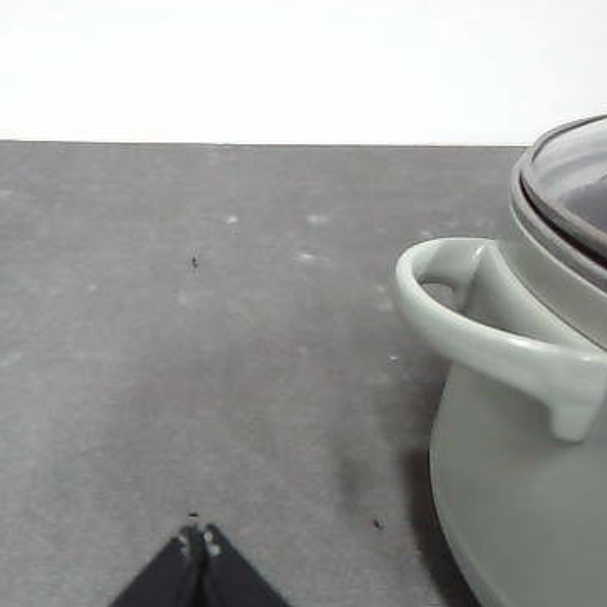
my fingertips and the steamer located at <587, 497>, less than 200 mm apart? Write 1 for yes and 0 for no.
1

